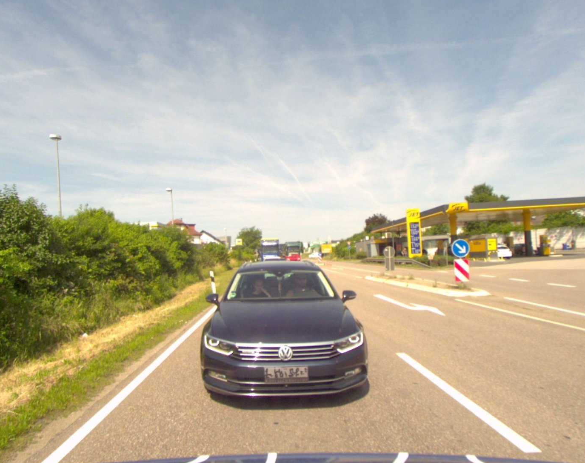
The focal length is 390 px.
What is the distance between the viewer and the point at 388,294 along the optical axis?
49.5 feet

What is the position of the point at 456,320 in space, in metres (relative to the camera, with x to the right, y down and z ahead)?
(3.80, 2.12, 9.18)

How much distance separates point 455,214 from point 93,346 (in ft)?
135

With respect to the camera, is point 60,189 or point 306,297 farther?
point 60,189

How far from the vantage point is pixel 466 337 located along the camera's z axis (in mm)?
7454

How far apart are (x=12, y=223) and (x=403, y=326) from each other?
10.2 m

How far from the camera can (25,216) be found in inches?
415

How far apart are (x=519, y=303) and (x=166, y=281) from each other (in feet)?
50.2

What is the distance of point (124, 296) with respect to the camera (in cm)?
1433

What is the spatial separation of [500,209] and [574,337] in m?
37.2

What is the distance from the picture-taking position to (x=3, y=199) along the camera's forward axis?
10574 mm

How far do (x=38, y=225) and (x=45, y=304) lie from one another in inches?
85.4

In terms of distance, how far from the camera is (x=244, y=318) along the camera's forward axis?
14.6 feet

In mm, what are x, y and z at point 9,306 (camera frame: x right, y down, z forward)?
(-5909, 1550, 7630)

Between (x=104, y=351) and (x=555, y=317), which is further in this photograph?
(x=555, y=317)

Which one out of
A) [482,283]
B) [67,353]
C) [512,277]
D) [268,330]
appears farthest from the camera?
[512,277]

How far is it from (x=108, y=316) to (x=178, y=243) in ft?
44.5

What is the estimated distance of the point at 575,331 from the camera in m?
7.74

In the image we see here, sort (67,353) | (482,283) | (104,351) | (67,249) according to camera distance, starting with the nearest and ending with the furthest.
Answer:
(104,351), (67,353), (67,249), (482,283)

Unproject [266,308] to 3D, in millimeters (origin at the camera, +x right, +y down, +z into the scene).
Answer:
(-421, 1148, 5682)

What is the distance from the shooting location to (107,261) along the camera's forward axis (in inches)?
546

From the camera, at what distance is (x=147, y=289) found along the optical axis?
15562 millimetres

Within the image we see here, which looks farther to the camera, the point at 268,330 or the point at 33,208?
the point at 33,208
